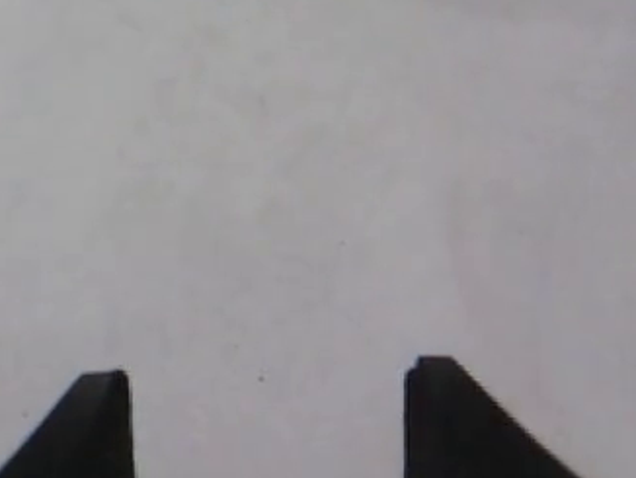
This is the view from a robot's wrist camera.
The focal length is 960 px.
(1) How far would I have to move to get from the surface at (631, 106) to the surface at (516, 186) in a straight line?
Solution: 4.9 cm.
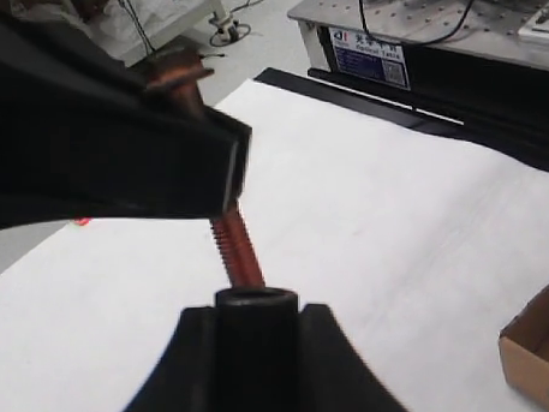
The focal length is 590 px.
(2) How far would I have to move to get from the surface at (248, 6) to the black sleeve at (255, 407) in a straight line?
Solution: 279.4 cm.
